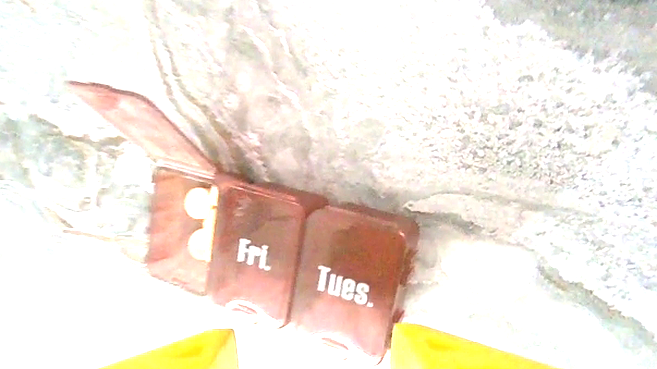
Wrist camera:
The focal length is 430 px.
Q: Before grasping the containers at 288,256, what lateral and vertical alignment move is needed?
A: Left by 0.7 cm / up by 0.2 cm.
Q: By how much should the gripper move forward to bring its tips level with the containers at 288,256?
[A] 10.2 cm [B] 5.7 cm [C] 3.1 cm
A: C
